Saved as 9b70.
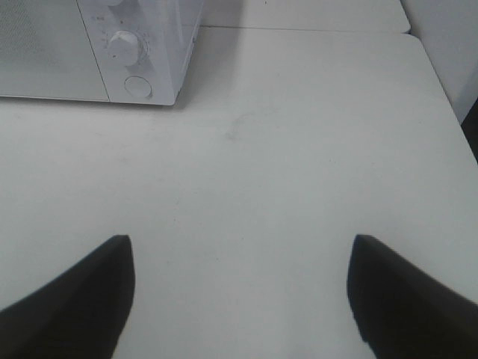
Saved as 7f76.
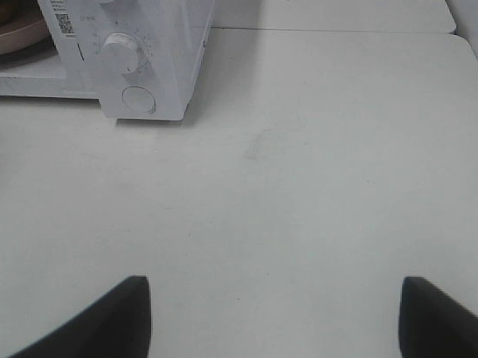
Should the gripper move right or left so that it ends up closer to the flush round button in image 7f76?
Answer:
left
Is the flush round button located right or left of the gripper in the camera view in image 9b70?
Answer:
left
